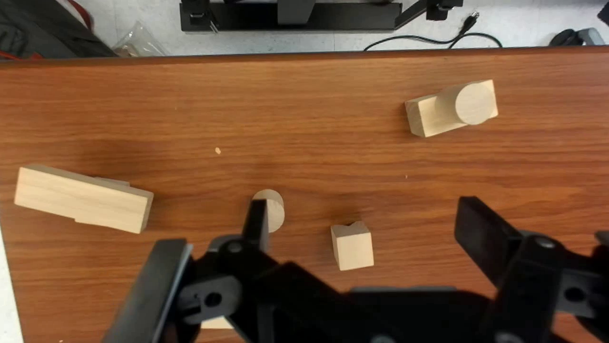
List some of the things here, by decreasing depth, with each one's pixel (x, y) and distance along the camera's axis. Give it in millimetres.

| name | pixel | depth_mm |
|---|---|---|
| black power cable | [470, 21] | 1057 |
| clear plastic bag | [139, 41] | 954 |
| wooden cube block | [352, 246] | 302 |
| wooden cylinder | [275, 211] | 282 |
| rectangular wooden block | [424, 120] | 281 |
| rectangular wooden block | [85, 199] | 264 |
| wooden cylinder | [473, 103] | 246 |

